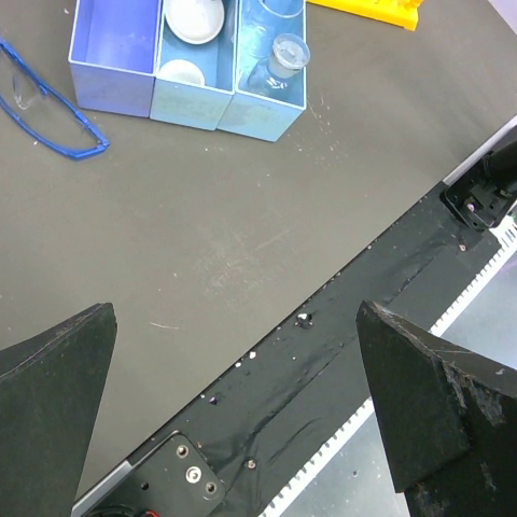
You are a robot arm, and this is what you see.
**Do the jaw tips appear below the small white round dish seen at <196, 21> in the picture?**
yes

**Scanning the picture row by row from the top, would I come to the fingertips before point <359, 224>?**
no

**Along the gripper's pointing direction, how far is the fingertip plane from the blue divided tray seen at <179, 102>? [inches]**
11.8 inches

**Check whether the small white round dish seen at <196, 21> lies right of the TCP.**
no

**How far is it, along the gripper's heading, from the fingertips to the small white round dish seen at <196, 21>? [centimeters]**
41.4 centimeters

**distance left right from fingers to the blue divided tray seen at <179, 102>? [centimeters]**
left: 5.5 centimeters

